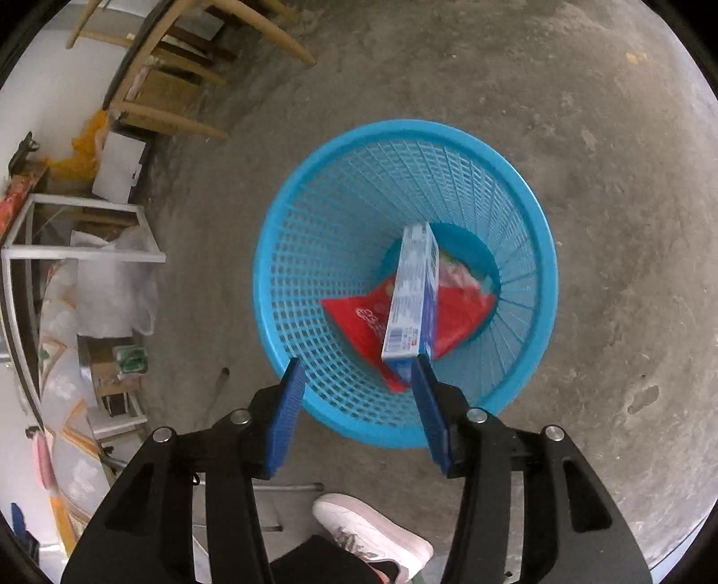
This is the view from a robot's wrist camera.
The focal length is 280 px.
Operator: Could you check if the red snack bag at (458, 315) is closer to the camera than 60 centimeters? Yes or no?
Robot: Yes
Operator: What's the distance to the spot at (482, 252) from the camera position? In centimeters, please.
Robot: 31.8 centimeters
Operator: Say whether the spot at (358, 368) sits closer to the lens than the spot at (271, 456) does. Yes or no?
Robot: No
Operator: How far off is the spot at (448, 418) from whoever took this picture? In centimeters, please.
Robot: 7.6 centimeters
Operator: Is it more than 70 centimeters from the camera to the spot at (470, 132)? Yes or no?
Robot: No
Operator: is the spot at (273, 185) more distant from the lens than the spot at (339, 456)
Yes or no?
Robot: Yes
